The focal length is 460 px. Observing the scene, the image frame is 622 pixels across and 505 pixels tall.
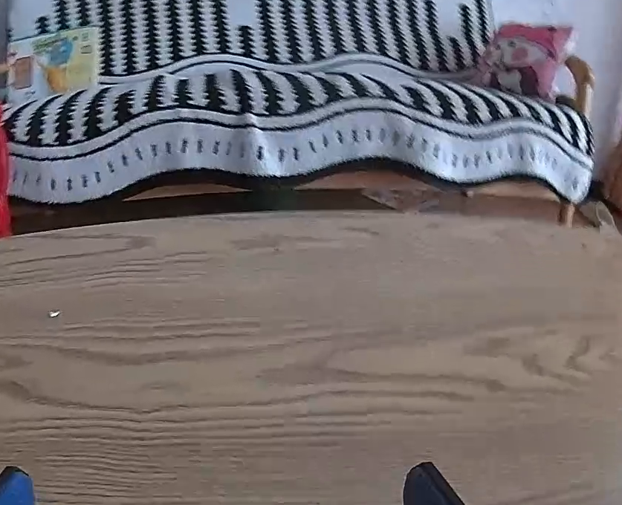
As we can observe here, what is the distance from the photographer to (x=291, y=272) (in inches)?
12.70

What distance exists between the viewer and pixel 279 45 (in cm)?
128.0

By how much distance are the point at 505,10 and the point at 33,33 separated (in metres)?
1.645

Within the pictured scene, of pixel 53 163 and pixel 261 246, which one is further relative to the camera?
pixel 53 163

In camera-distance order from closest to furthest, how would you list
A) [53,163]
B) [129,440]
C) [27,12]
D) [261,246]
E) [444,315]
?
1. [129,440]
2. [444,315]
3. [261,246]
4. [53,163]
5. [27,12]

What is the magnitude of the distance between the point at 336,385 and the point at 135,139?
0.761m

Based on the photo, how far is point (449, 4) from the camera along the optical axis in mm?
1358

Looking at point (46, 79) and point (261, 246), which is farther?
point (46, 79)

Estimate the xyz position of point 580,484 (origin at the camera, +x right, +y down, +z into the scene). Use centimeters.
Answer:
(14.2, 10.3, 17.8)

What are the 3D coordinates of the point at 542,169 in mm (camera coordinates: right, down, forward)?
(575, -224, 1019)

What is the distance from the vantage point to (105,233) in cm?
36.9

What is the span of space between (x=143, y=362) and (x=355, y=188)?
792mm

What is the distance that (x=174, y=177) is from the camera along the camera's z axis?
87.7 centimetres

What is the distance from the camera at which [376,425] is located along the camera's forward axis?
0.206m

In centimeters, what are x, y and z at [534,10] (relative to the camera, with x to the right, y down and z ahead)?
(96.7, -103.3, 154.2)

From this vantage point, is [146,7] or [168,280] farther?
[146,7]

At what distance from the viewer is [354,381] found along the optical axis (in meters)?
0.232

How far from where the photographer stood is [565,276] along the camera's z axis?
0.355m

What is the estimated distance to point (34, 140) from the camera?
0.794m

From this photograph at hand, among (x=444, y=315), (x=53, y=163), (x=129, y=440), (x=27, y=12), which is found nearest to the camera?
(x=129, y=440)

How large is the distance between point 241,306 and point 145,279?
0.078 meters

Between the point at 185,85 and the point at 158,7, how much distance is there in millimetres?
511

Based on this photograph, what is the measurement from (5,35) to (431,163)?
56.71 inches
